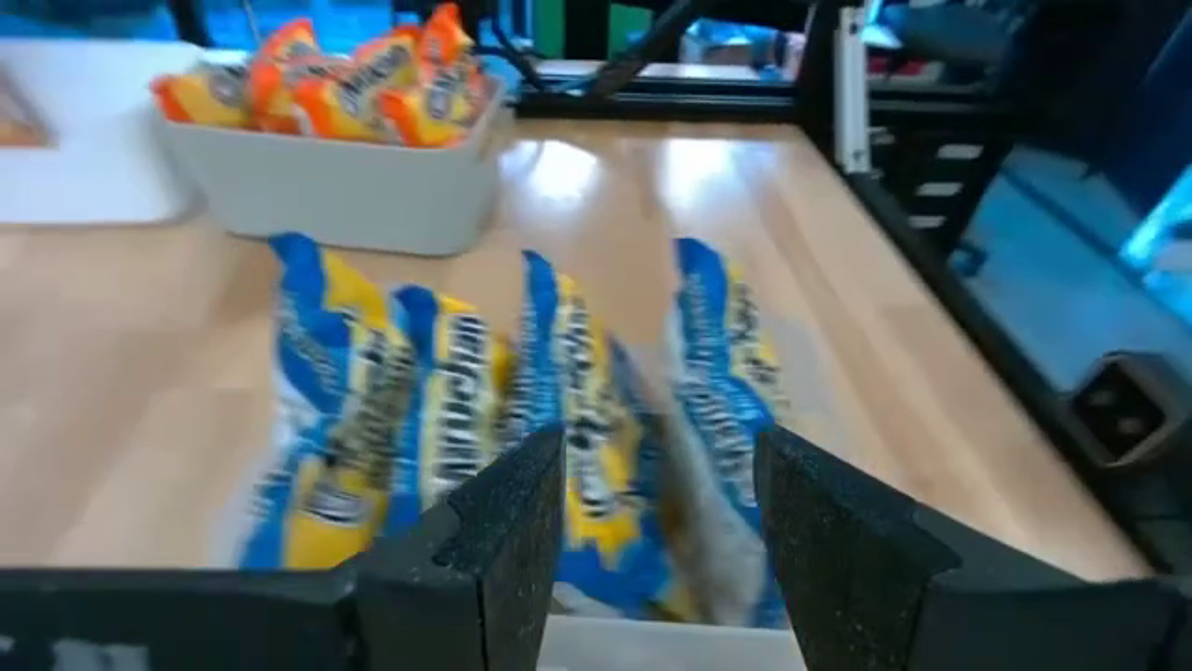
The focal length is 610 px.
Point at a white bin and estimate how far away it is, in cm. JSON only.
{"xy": [375, 196], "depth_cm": 37.9}
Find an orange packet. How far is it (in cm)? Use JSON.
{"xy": [338, 101], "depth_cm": 35.2}
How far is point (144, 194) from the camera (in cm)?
39.7
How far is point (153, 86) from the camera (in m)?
0.354
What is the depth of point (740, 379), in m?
0.199
